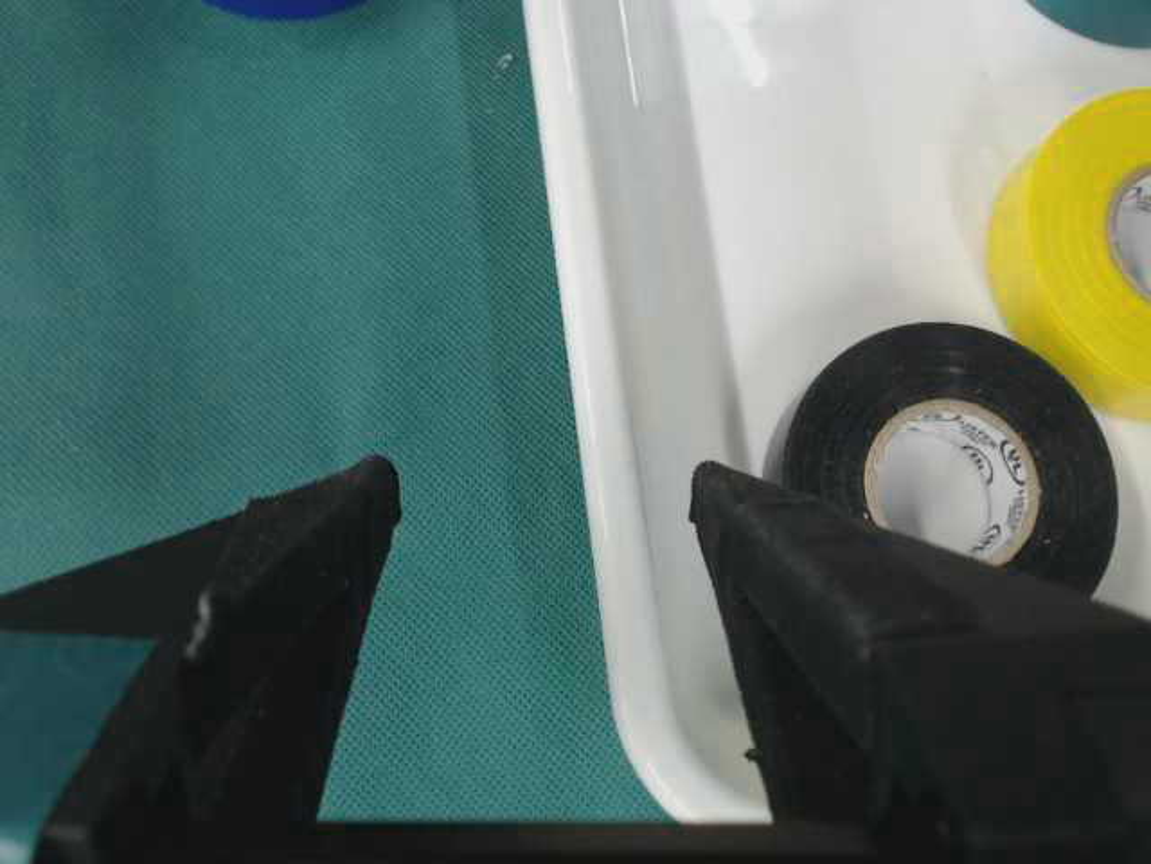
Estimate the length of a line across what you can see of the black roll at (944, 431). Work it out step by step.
Real size ≈ 6.6 cm
Opposite edges: (810, 387), (1116, 489)
Size in the image = √((1116 - 810)² + (489 - 387)²) = 323 px
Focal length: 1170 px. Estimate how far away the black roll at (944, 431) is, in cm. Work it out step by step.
Distance = focal length · real size / size in the image = 1170 · 6.6 / 323 = 23.9 cm
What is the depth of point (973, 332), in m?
0.249
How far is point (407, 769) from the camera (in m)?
0.238
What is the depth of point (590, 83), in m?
0.232
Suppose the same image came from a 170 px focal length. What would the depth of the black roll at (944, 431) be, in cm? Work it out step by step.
Distance = focal length · real size / size in the image = 170 · 6.6 / 323 = 3.5 cm
